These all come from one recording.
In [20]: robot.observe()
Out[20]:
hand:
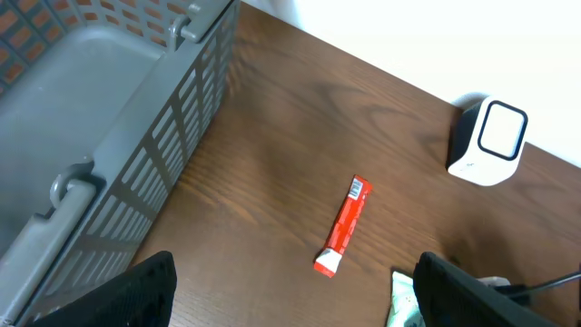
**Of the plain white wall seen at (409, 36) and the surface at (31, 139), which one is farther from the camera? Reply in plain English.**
Between the plain white wall seen at (409, 36) and the surface at (31, 139), the one that lies farther from the camera is the plain white wall seen at (409, 36).

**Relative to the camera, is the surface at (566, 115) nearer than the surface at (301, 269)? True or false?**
false

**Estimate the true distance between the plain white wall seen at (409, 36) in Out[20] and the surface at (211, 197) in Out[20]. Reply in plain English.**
The segment joining the plain white wall seen at (409, 36) in Out[20] and the surface at (211, 197) in Out[20] has a length of 39.8 centimetres.

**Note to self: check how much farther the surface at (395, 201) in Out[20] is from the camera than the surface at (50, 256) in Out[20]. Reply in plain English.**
Measured from the camera, the surface at (395, 201) in Out[20] sits behind the surface at (50, 256) in Out[20] by 34.9 centimetres.

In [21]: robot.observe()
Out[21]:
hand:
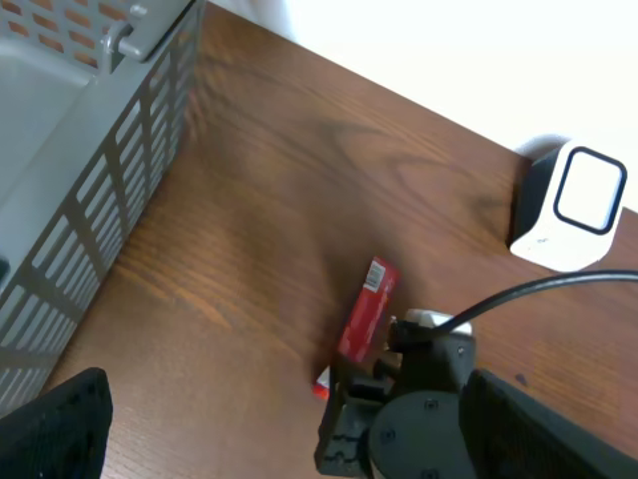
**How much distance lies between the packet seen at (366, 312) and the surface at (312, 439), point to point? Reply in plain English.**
The packet seen at (366, 312) and the surface at (312, 439) sit about 12.8 centimetres from each other.

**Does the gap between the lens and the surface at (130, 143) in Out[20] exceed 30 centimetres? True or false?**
false

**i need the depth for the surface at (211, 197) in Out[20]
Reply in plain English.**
Seen from the camera, the surface at (211, 197) in Out[20] lies at a depth of 41.1 centimetres.

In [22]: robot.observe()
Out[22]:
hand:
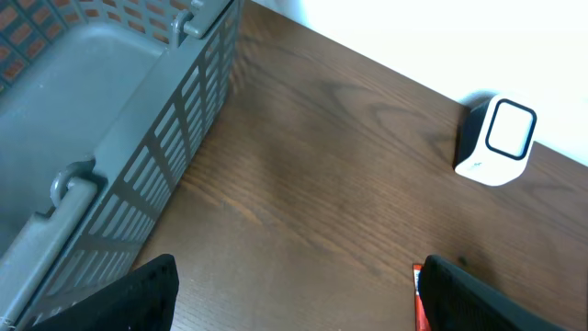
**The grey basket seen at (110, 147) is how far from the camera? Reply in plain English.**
In this image, the depth of the grey basket seen at (110, 147) is roughly 15.8 centimetres.

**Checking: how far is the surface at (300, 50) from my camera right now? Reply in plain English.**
The surface at (300, 50) has a depth from the camera of 51.9 centimetres.

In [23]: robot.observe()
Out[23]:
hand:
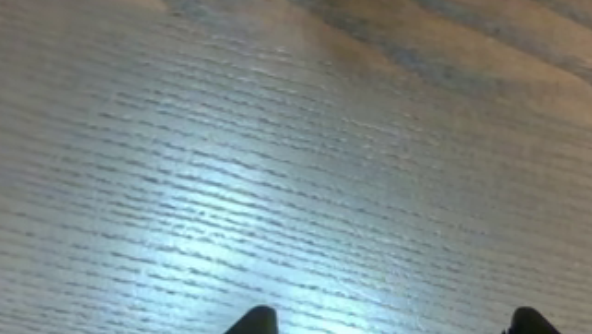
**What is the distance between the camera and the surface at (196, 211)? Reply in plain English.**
The surface at (196, 211) sits 20.0 centimetres from the camera.

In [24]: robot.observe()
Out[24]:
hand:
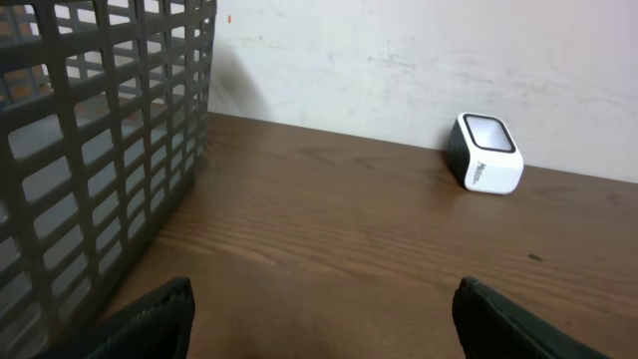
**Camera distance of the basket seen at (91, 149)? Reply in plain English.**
The photo places the basket seen at (91, 149) at a depth of 18.2 centimetres.

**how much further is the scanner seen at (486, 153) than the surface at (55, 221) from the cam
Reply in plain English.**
Along the viewing axis, the scanner seen at (486, 153) lies beyond the surface at (55, 221) by 31.8 centimetres.

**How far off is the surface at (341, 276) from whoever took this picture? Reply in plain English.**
The depth of the surface at (341, 276) is 32.0 centimetres.

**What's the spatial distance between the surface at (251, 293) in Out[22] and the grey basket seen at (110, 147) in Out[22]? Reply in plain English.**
The surface at (251, 293) in Out[22] and the grey basket seen at (110, 147) in Out[22] are 28.4 centimetres apart.

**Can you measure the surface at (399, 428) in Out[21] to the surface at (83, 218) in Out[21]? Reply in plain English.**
The surface at (399, 428) in Out[21] and the surface at (83, 218) in Out[21] are 19.0 centimetres apart.

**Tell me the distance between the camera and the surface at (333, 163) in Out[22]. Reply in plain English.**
From the lens, the surface at (333, 163) in Out[22] is about 46.1 centimetres away.

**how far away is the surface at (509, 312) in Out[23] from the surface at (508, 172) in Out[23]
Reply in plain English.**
The distance of the surface at (508, 172) in Out[23] from the surface at (509, 312) in Out[23] is about 5.1 centimetres.

